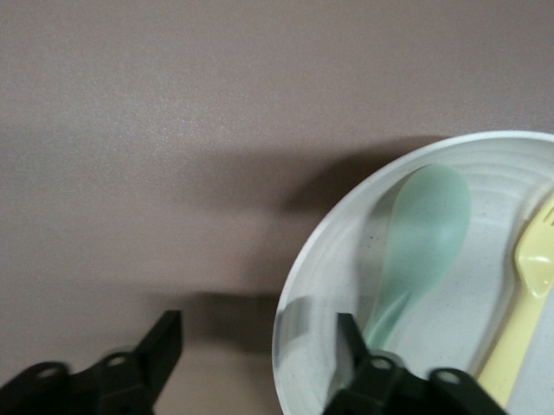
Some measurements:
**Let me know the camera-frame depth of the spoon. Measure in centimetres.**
16.1 cm

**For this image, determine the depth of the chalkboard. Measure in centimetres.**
Not in this picture

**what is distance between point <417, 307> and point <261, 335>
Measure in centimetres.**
8.4 cm

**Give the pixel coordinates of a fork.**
<530, 285>

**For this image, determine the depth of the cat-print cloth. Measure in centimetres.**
No cat-print cloth in this image

